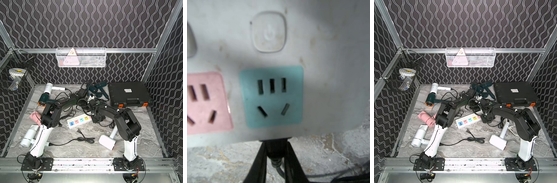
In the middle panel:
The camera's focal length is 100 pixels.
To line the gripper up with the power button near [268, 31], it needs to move 0.005 metres left.
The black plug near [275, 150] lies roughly 0.019 metres from the fingertips.
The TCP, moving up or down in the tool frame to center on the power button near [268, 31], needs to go 0.089 metres up.
